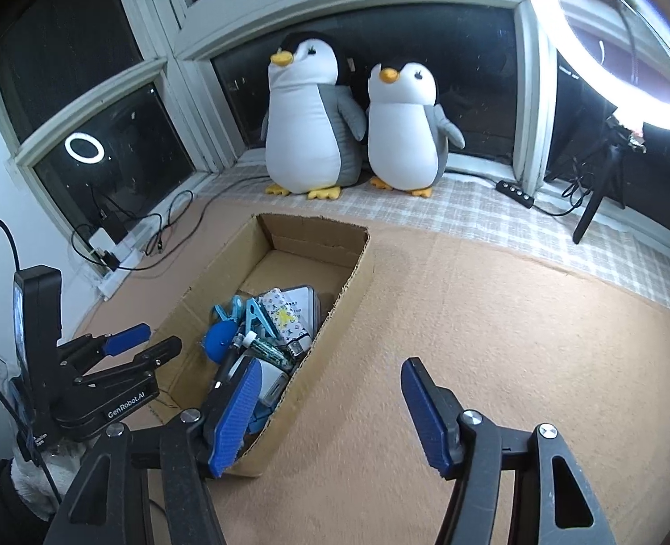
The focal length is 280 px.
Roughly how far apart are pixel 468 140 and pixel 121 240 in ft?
2.36

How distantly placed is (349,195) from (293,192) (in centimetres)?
10.8

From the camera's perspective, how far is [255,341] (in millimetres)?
235

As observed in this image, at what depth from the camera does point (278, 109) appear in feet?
1.29

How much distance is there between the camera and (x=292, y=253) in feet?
1.21

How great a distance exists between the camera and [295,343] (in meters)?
0.24

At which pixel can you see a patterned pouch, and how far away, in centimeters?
(291, 317), 25.4 centimeters

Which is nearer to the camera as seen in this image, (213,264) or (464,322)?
(464,322)

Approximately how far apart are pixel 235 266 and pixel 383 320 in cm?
19.5

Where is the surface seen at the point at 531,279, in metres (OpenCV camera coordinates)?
(0.233, 0.004, 0.266)

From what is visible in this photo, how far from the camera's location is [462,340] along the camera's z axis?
24.4cm

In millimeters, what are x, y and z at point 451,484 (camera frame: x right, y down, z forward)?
(96, 169, 158)

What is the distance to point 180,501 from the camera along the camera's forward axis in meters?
0.04

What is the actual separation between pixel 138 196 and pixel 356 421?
677 millimetres

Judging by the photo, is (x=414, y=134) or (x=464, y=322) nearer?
(x=464, y=322)

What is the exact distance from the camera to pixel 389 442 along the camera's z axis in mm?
196

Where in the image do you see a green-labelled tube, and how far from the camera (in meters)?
[266, 348], 0.235 meters

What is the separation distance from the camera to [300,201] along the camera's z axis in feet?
1.53

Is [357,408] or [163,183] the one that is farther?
[163,183]
